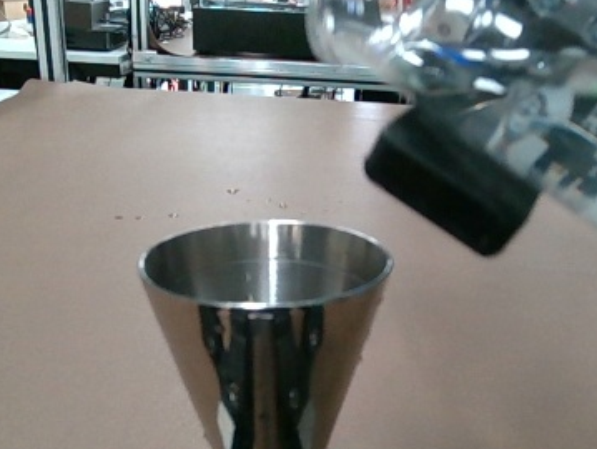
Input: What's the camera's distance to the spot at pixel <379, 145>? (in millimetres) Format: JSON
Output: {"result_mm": 166}
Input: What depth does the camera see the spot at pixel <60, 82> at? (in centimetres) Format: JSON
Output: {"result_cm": 123}
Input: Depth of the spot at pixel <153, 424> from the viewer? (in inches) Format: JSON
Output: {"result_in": 13}
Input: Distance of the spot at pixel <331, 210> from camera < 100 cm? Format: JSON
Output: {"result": true}
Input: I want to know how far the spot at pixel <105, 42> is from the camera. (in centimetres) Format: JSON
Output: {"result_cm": 185}
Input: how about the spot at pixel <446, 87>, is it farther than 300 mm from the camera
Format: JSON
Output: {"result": false}
